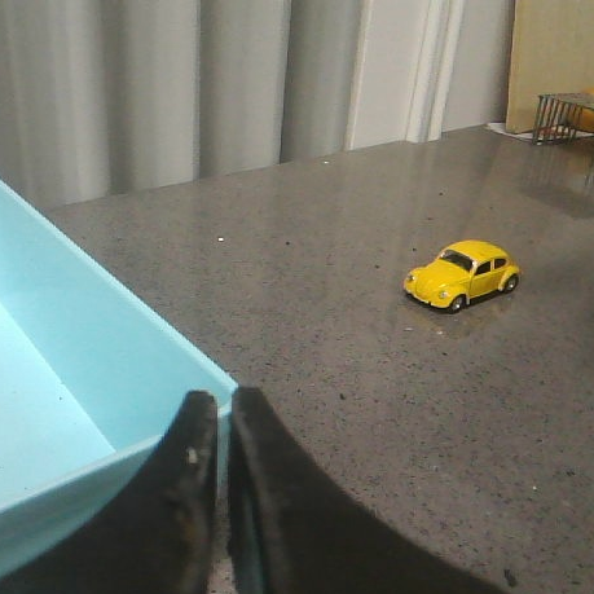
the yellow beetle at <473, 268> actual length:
8.8 centimeters
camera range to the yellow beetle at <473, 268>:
51.5 centimeters
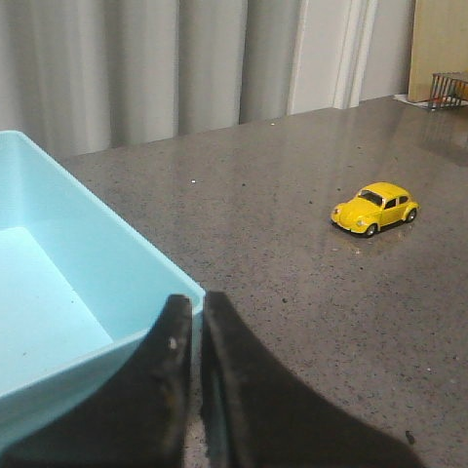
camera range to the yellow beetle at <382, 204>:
51.7 centimeters
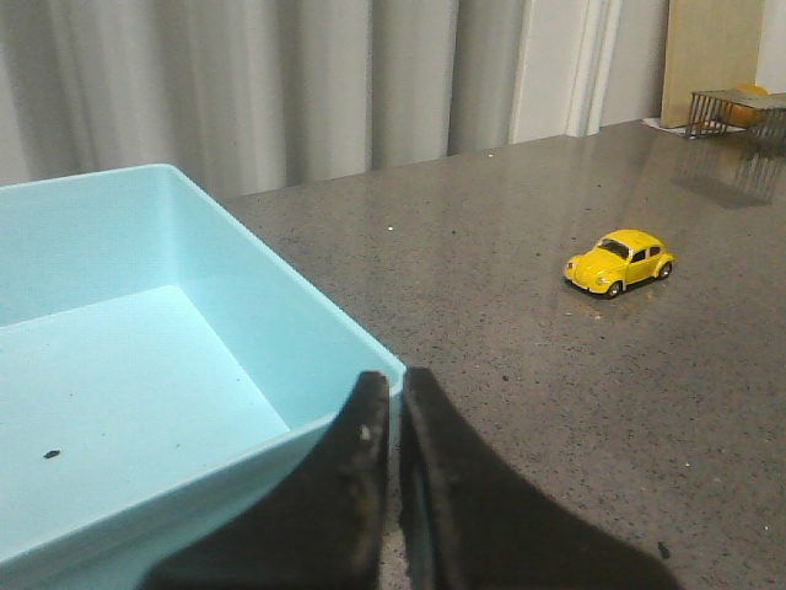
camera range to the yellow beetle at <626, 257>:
51.7 centimeters
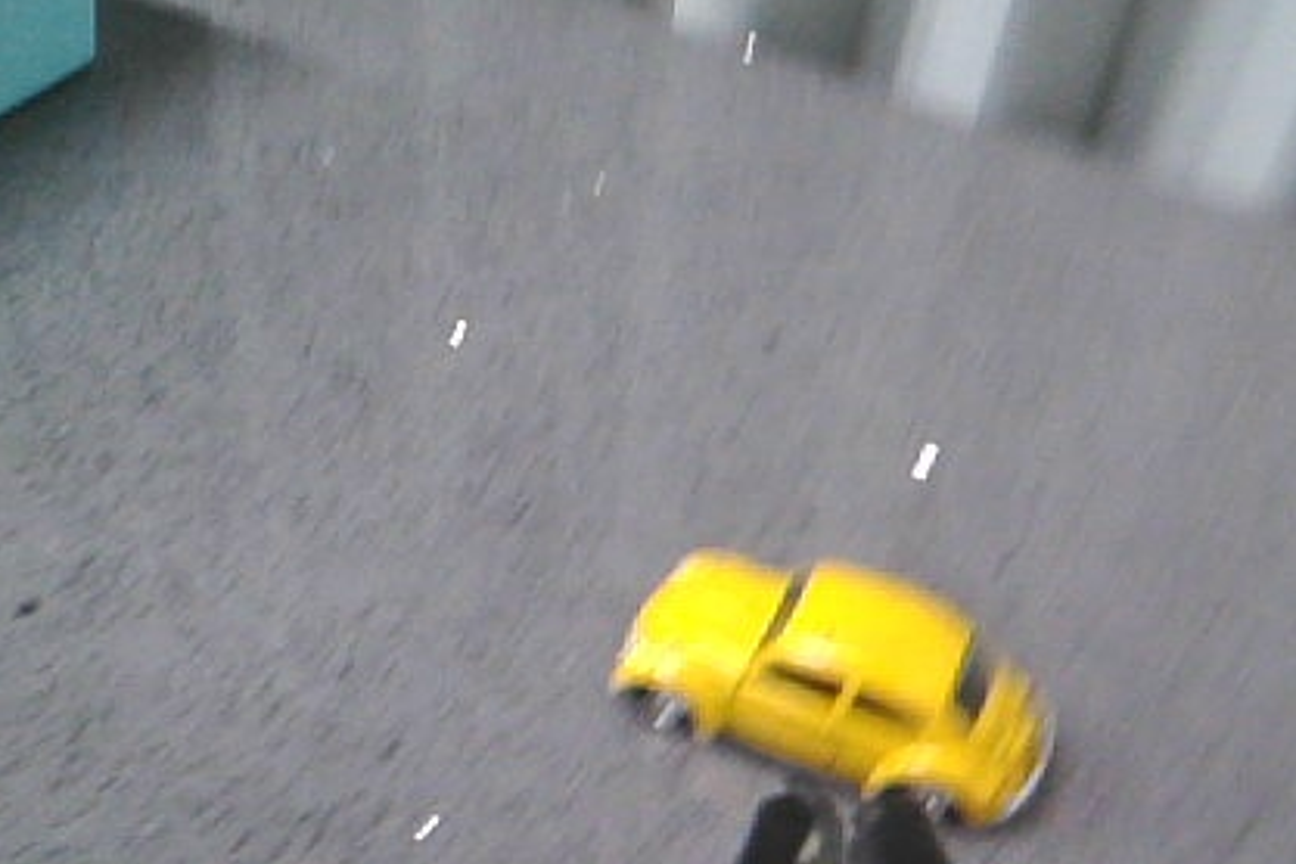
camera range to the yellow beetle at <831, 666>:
36.2 centimeters
